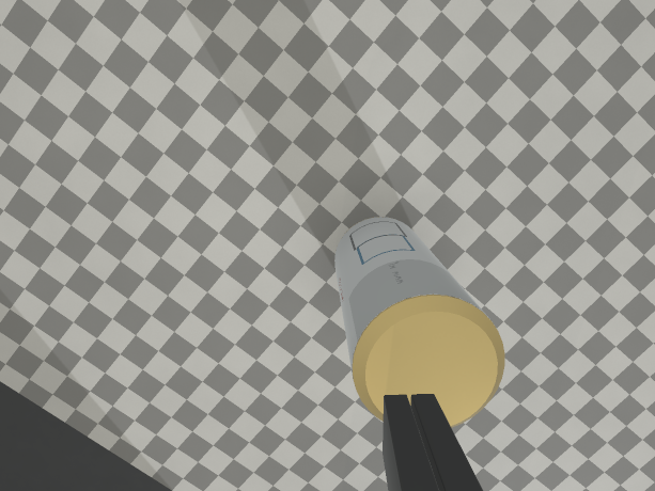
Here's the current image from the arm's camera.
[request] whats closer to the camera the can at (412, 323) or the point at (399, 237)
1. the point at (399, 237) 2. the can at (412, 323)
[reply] 2
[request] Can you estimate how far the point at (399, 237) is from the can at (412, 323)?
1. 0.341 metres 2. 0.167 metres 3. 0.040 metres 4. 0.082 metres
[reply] 4
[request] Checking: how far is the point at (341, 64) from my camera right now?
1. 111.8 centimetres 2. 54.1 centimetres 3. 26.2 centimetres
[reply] 3
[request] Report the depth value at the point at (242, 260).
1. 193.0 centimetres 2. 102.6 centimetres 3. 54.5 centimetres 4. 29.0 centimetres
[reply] 4
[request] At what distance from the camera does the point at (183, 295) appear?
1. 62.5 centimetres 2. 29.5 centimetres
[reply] 2
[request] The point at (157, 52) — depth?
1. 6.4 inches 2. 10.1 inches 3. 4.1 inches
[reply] 2
